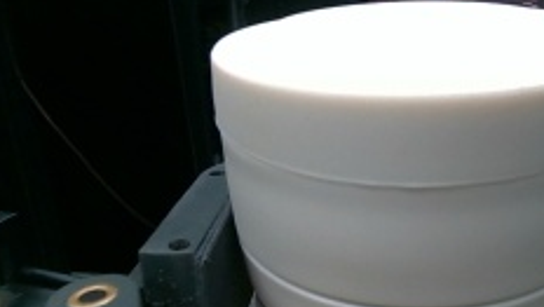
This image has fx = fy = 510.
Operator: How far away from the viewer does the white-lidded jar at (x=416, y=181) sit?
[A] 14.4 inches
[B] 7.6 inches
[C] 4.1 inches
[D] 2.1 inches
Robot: [D] 2.1 inches
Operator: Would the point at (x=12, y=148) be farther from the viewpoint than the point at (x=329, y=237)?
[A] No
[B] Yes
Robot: [B] Yes
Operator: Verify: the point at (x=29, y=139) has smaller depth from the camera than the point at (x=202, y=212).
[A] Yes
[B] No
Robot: [B] No
